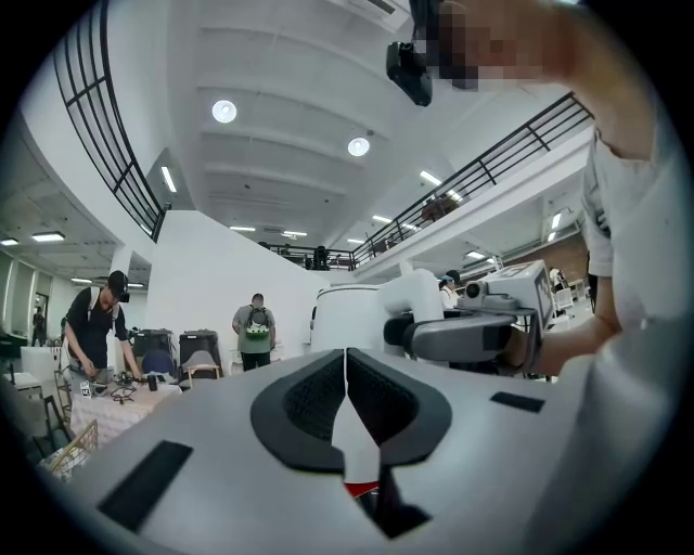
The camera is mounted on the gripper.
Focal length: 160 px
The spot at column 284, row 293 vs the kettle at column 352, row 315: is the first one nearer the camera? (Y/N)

N

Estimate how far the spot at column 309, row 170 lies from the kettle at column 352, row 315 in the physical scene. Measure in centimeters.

Just about 524.9 cm.

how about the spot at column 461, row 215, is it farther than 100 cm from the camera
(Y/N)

Y

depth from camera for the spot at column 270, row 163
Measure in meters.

Roughly 3.798 m.

